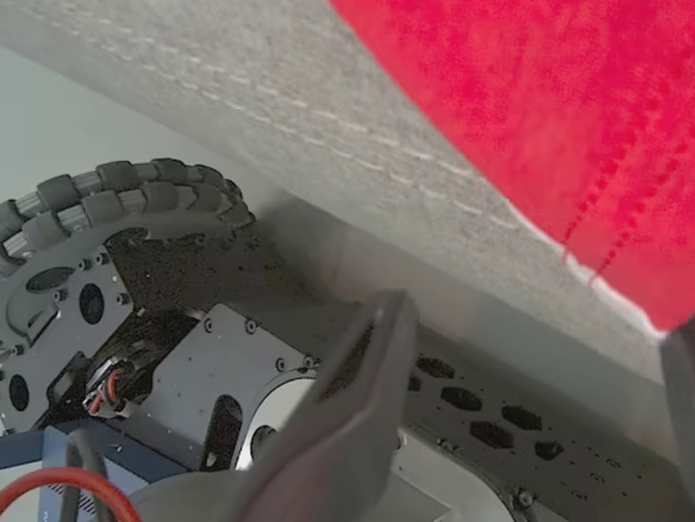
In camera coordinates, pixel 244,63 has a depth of 12.4 centimeters.
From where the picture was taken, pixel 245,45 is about 12.0 centimeters away.
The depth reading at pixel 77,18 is 15.3 centimeters.
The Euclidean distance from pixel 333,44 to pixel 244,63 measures 2.4 centimeters.
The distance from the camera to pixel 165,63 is 13.9 centimeters.
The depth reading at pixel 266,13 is 11.1 centimeters.
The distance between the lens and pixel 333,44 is 10.5 centimeters.
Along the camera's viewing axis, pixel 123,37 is 14.4 centimeters out.
